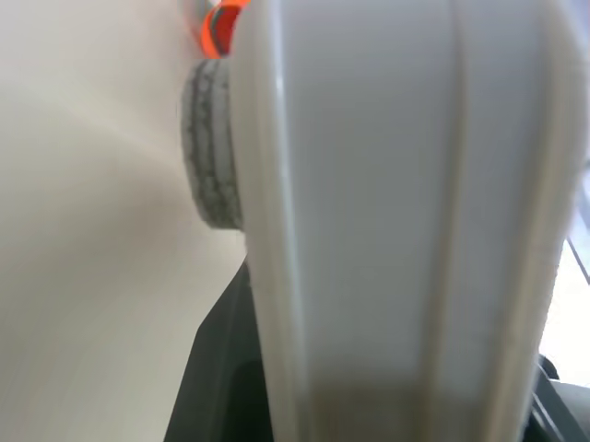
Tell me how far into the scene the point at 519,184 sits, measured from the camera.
47 mm

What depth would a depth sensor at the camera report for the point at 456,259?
50 mm

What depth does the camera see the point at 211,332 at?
63 mm

